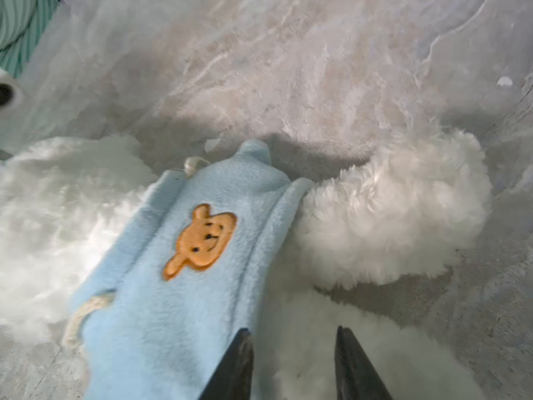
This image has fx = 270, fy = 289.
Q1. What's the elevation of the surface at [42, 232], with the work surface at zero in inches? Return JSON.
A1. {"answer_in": 4.1}

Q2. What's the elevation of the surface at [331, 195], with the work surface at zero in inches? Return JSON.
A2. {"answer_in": 2.5}

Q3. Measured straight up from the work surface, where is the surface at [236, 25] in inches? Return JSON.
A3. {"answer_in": 0.0}

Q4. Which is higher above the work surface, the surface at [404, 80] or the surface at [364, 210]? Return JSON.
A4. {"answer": "surface at [364, 210]"}

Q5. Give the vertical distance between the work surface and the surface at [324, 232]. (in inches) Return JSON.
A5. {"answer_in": 2.4}

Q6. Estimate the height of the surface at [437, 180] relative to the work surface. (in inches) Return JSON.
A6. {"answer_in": 2.6}

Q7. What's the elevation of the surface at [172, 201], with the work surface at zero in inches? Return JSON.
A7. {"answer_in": 3.0}

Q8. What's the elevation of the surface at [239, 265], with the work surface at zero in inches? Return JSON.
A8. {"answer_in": 3.1}

